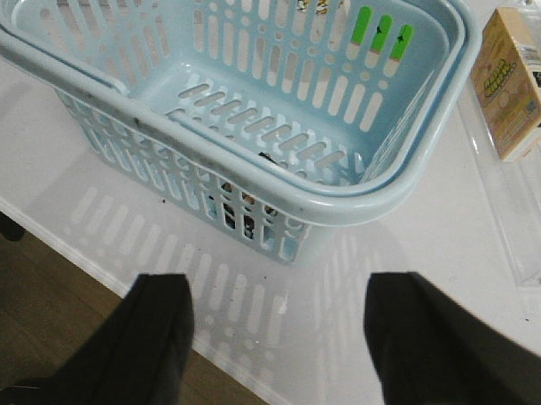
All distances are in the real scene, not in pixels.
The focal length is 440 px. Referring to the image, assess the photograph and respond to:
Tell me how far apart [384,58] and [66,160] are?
12.80 inches

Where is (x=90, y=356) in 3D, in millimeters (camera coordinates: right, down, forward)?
(-33, 28, 82)

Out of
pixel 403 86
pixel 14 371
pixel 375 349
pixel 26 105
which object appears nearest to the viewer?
pixel 375 349

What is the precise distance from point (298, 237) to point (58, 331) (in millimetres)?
972

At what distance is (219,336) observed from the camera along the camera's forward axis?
377mm

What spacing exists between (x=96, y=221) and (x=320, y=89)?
26.2cm

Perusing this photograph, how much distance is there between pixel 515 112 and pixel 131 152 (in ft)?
1.27

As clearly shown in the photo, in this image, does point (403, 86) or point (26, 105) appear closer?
point (403, 86)

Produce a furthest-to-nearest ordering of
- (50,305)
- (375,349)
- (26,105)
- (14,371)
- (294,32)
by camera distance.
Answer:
(50,305), (14,371), (26,105), (294,32), (375,349)

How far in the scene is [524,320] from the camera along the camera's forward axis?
406mm

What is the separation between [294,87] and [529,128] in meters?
0.24

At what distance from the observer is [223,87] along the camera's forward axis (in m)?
0.50

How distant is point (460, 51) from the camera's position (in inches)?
11.89

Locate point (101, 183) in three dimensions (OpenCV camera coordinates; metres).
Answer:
(-0.168, -0.019, 0.435)

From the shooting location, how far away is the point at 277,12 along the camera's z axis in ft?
1.33

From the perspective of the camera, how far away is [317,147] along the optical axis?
0.47m

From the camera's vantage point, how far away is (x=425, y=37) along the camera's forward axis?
0.35 metres

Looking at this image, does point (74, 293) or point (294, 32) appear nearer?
point (294, 32)

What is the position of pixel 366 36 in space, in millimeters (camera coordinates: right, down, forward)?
(83, -144, 376)

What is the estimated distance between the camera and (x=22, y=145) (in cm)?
44.8

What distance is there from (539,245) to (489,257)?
5.9 cm

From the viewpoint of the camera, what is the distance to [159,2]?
43.1 cm

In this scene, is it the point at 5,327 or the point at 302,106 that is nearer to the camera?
the point at 302,106
